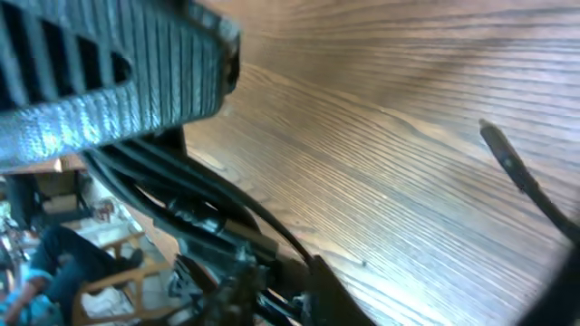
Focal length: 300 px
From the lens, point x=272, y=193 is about 15.9 inches away.
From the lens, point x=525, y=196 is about 9.0 inches away.
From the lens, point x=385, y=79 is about 11.6 inches away.
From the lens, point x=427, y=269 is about 11.0 inches away.
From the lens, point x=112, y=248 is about 89.1 inches away.
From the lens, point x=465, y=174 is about 10.0 inches away.
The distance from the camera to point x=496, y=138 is 9.4 inches.
